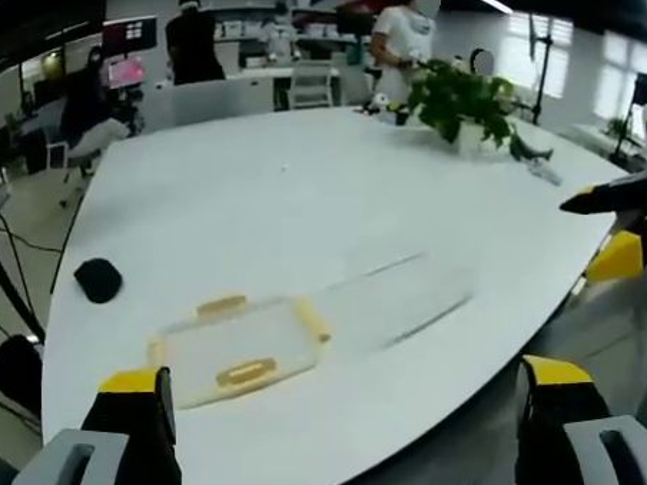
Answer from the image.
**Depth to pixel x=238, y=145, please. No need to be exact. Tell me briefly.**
Seen from the camera, pixel x=238, y=145 lies at a depth of 33 inches.

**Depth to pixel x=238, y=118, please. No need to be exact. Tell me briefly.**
Seen from the camera, pixel x=238, y=118 lies at a depth of 43 inches.

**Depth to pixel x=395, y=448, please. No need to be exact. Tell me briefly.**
Seen from the camera, pixel x=395, y=448 lies at a depth of 9 inches.

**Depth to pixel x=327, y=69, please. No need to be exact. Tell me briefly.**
Seen from the camera, pixel x=327, y=69 lies at a depth of 108 inches.

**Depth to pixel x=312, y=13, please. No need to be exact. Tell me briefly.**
Seen from the camera, pixel x=312, y=13 lies at a depth of 159 inches.

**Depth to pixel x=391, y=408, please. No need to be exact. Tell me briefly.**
Seen from the camera, pixel x=391, y=408 lies at a depth of 10 inches.

